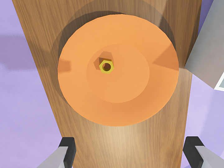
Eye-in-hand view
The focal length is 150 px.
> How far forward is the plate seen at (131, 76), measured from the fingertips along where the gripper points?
around 5.3 inches
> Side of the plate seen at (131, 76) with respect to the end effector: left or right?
right
